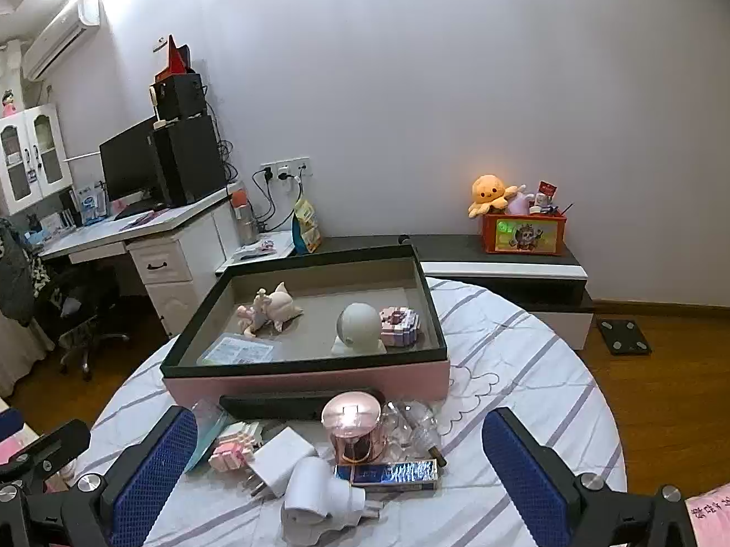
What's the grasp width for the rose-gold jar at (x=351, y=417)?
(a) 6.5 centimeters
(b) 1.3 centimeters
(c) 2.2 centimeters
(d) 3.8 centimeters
d
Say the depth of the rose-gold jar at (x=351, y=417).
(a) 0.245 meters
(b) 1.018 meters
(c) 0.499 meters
a
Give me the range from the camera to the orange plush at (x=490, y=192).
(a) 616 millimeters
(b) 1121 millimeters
b
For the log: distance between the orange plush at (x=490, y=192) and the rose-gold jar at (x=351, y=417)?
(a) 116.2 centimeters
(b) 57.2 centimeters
a
